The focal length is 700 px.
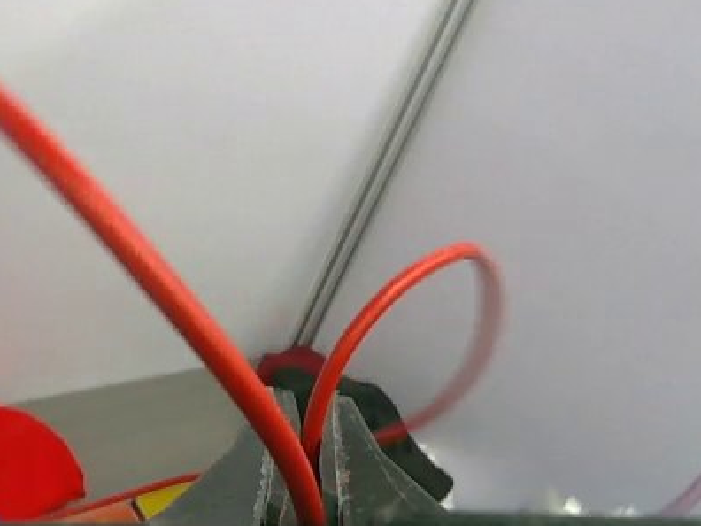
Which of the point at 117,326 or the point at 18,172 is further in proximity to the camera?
the point at 117,326

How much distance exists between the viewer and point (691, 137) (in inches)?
29.29

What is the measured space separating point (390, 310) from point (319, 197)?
0.642ft

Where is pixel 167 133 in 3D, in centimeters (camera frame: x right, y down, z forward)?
(-19.8, -13.8, 75.6)

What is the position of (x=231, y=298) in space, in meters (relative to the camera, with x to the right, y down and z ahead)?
(-0.171, 0.051, 0.986)

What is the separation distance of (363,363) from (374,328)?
0.201ft

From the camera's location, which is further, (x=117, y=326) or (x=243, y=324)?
(x=243, y=324)

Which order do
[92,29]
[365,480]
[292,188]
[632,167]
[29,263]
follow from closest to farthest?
[365,480] < [92,29] < [29,263] < [632,167] < [292,188]

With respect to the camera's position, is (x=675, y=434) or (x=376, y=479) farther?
(x=675, y=434)

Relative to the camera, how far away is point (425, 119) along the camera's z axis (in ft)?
3.183

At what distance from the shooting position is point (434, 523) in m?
0.034

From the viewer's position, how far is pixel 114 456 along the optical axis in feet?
2.684

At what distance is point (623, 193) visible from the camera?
31.16 inches

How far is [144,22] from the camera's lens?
2.192ft

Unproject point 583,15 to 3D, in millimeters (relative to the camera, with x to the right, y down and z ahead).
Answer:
(262, -278, 817)

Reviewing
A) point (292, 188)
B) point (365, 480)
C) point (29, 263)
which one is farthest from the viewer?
point (292, 188)

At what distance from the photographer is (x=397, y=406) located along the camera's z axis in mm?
1023

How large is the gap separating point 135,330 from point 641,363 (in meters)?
0.620

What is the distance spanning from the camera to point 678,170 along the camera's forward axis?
2.469ft

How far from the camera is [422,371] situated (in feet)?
3.258

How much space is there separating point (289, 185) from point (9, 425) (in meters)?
0.451

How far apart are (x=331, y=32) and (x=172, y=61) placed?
20.5cm

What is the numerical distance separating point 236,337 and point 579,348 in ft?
1.629
